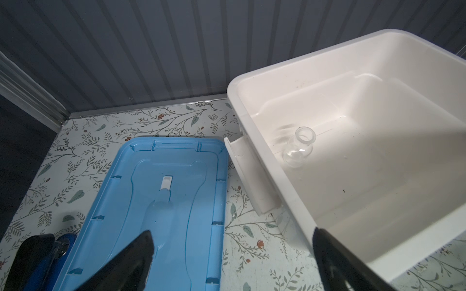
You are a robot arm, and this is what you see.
- Would turning the camera right swing it toward or away from the blue lid at (162, 193)?
= away from
- Which way should the white bin at (376, 91) slide to get closer to the centre of the photo, right or left?
= left
